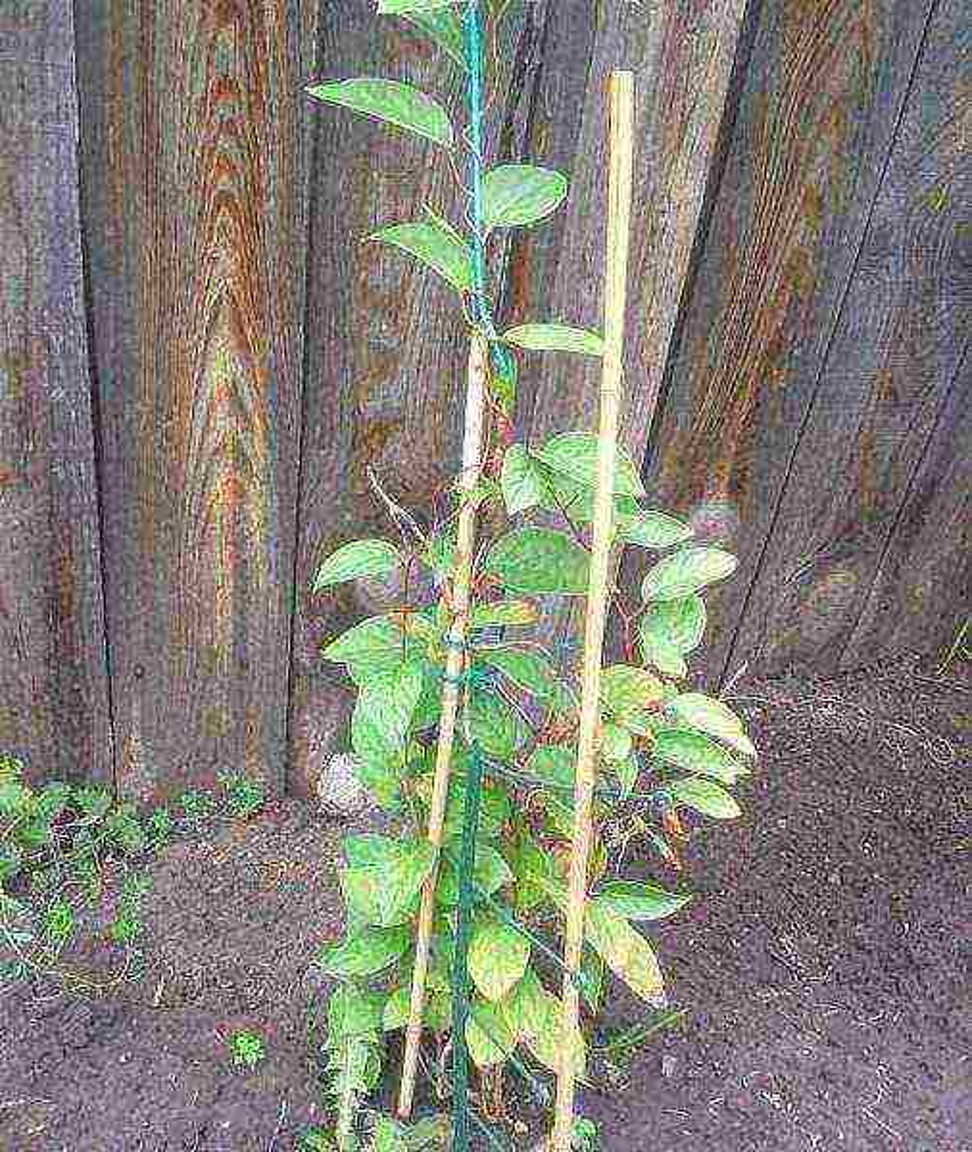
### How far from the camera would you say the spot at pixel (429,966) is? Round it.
1.5 m

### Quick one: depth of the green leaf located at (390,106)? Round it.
1.1 m

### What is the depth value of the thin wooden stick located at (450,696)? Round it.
1.3 m

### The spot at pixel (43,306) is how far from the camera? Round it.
1.6 m

